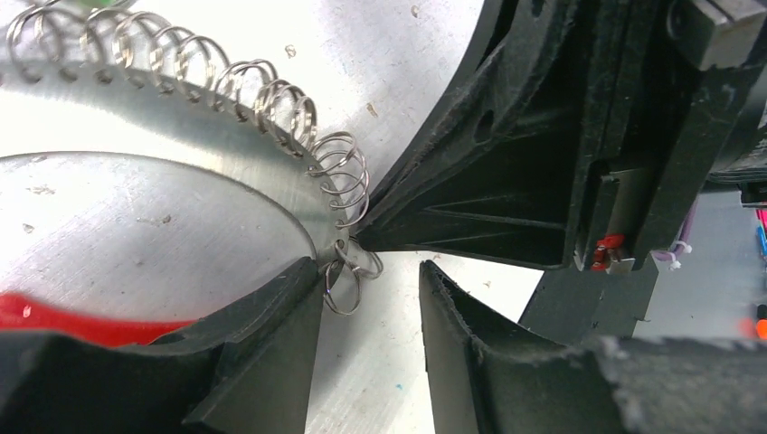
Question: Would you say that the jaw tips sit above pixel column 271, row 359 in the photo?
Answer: Yes.

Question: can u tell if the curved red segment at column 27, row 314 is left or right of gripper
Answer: It's left for the curved red segment at column 27, row 314.

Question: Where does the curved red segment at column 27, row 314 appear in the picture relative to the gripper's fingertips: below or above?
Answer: The curved red segment at column 27, row 314 appears below the gripper's fingertips in the picture.

